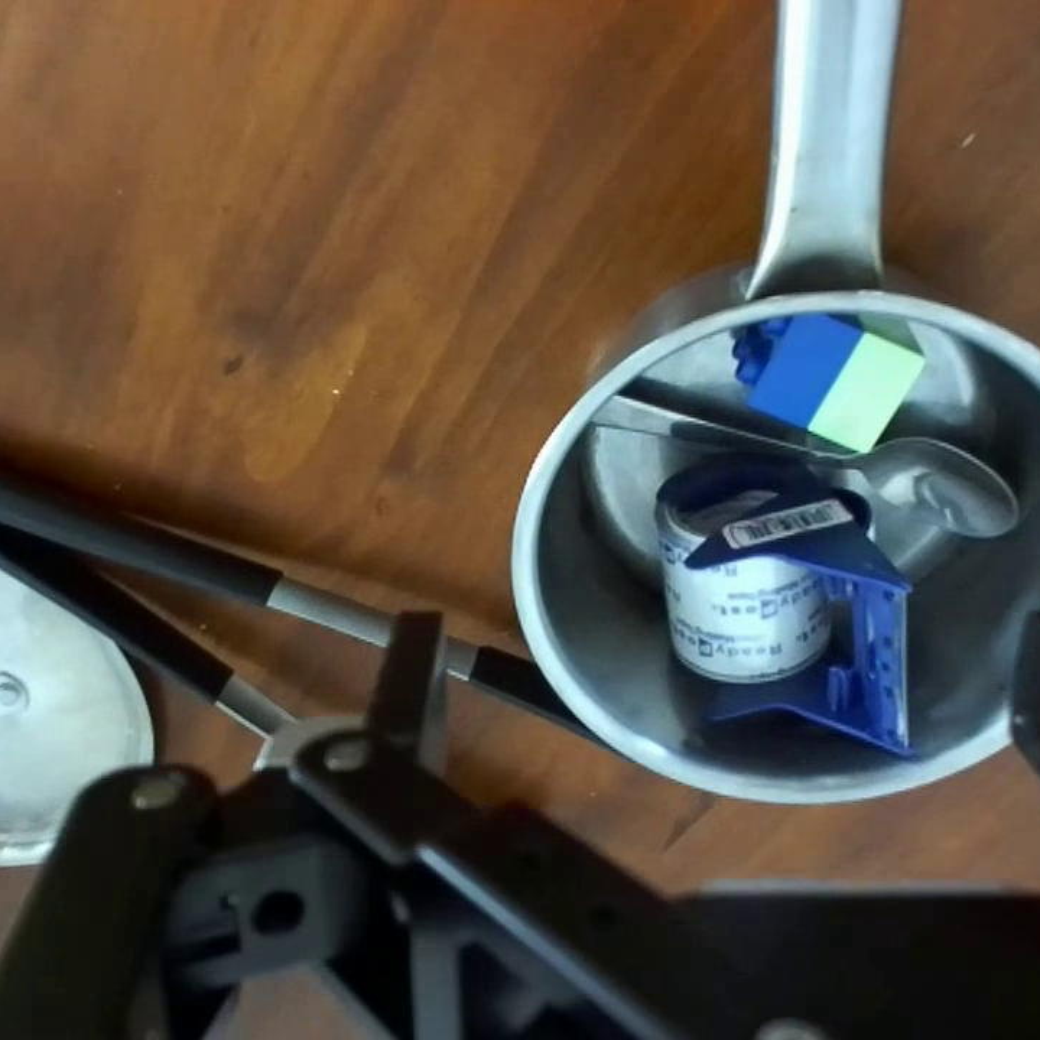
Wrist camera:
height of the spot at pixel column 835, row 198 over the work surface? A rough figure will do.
It's 7 centimeters up.
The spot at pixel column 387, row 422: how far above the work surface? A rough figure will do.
It's 0 centimeters up.
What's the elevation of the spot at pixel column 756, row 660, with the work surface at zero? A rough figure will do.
Its height is 6 centimeters.
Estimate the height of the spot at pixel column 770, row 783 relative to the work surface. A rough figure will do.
It's 9 centimeters up.
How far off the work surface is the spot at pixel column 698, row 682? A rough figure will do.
Its height is 5 centimeters.
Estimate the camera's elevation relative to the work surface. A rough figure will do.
The camera is at 31 centimeters.
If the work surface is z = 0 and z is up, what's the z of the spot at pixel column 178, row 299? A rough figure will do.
It's 0 centimeters up.
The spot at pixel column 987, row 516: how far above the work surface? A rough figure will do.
Its height is 4 centimeters.
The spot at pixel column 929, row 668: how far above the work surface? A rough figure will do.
It's 6 centimeters up.
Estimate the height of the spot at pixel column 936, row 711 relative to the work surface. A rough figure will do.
Its height is 7 centimeters.
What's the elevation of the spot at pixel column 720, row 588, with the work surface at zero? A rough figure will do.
It's 6 centimeters up.
